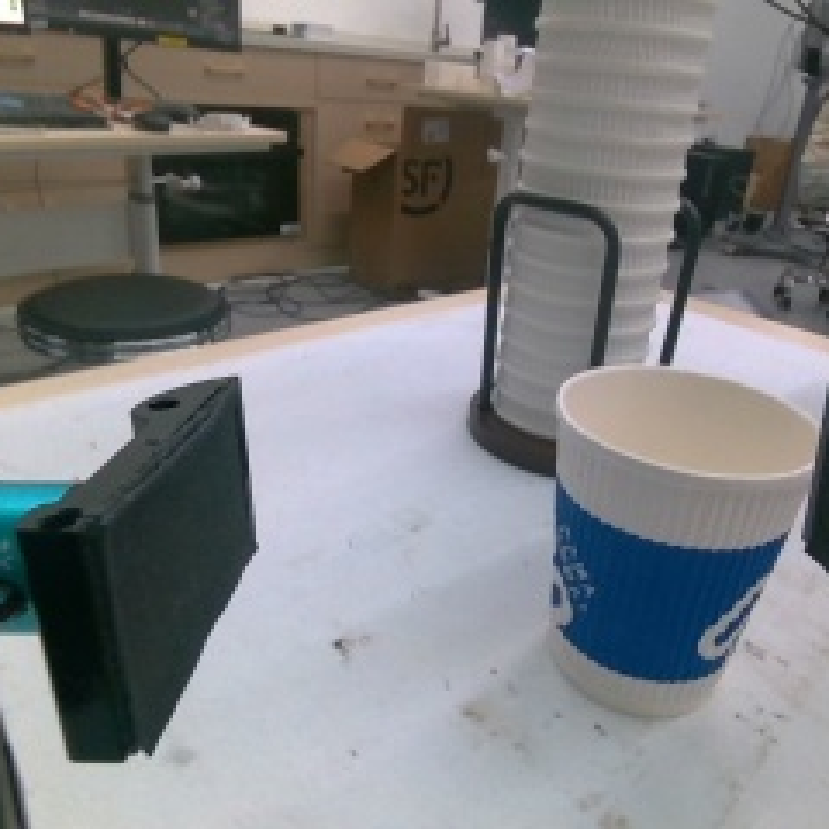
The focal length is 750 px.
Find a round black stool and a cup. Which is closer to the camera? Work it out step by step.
Round black stool: at (126, 316), depth ≈ 114.2 cm
Cup: at (702, 443), depth ≈ 24.8 cm
Depths: 24.8 < 114.2
Closer: cup
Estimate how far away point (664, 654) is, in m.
0.218
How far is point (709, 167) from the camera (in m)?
3.675
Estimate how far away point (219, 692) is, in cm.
22.7
